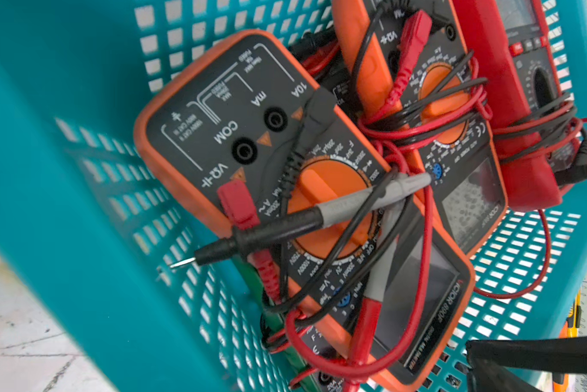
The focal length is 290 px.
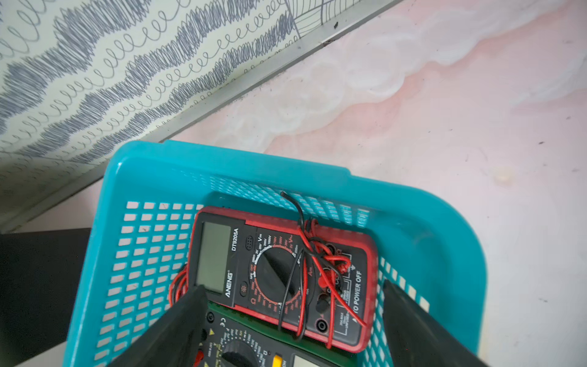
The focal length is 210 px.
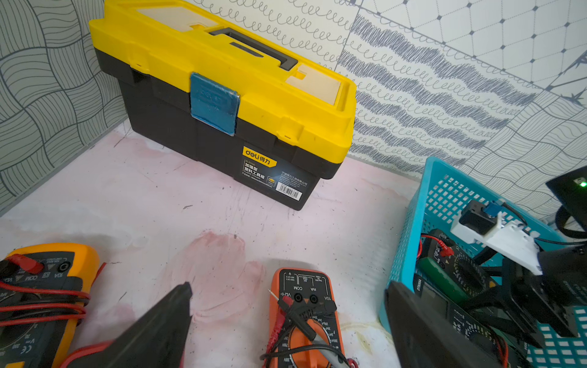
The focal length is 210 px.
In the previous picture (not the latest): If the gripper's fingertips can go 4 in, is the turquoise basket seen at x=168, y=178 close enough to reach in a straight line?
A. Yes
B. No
B
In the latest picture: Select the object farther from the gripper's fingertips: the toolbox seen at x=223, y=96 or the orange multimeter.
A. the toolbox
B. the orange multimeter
A
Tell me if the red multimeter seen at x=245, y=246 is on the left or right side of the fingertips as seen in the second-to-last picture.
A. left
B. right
A
